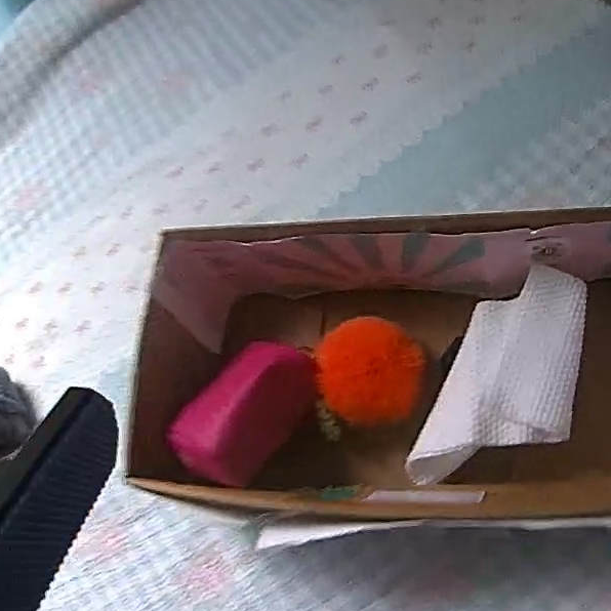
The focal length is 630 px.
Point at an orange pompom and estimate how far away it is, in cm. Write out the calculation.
Location: (370, 366)
Edges: (370, 316), (370, 425)
Apparent span = 425 - 316 = 109 px
Actual span ~ 7.1 cm
Distance = focal length * actual span / apparent span = 630 * 7.1 / 109 = 41.0 cm
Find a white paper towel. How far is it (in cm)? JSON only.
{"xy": [513, 379], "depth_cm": 36.2}
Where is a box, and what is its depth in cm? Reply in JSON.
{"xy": [228, 287], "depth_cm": 46.7}
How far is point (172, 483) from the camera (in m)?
0.342
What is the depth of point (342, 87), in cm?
56.7
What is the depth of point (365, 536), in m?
0.389
